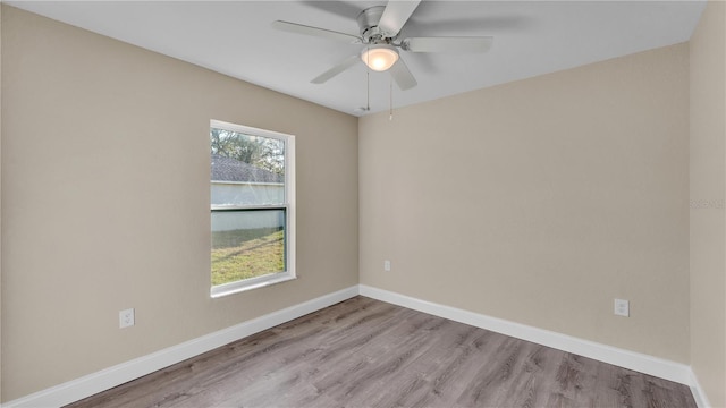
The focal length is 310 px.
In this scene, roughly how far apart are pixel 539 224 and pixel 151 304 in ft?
10.6

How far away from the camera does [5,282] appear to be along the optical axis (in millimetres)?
1770

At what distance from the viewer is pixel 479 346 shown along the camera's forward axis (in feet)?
9.01

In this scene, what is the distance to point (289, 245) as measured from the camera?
3451 millimetres

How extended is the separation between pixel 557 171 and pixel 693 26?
1.17 metres

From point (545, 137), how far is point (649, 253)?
3.79 ft

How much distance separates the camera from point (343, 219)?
156 inches

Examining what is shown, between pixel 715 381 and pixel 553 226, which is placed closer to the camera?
pixel 715 381

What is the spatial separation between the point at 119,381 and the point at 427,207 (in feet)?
9.87

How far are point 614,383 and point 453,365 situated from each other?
108 centimetres

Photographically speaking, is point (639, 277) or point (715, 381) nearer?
point (715, 381)

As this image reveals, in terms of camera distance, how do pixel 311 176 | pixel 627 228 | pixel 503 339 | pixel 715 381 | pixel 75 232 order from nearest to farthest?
pixel 715 381 → pixel 75 232 → pixel 627 228 → pixel 503 339 → pixel 311 176

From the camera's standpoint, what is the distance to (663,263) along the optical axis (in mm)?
2238

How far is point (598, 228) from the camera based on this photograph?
2.49m

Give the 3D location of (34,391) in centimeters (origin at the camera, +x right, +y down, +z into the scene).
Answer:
(-196, 112, 186)

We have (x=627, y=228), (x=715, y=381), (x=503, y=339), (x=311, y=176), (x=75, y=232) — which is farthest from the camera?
(x=311, y=176)

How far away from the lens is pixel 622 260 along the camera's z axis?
239 cm

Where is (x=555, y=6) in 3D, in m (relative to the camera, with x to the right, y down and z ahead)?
(1.09, -1.12, 1.77)

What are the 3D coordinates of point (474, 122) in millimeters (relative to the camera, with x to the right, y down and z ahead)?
(1126, -818, 3148)

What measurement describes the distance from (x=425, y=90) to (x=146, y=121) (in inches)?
96.0

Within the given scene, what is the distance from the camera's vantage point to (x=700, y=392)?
1.93m

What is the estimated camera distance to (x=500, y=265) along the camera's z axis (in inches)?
118
